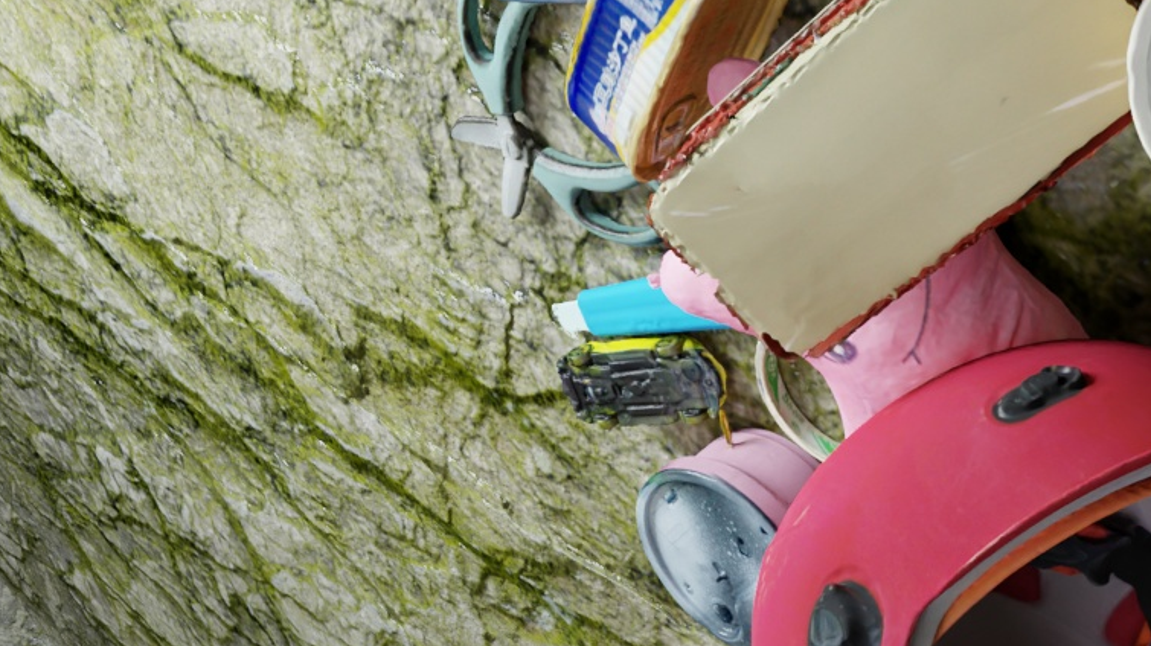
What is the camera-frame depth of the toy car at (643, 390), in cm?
75.5
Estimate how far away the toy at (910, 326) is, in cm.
57.1
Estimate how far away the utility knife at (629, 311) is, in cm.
73.2
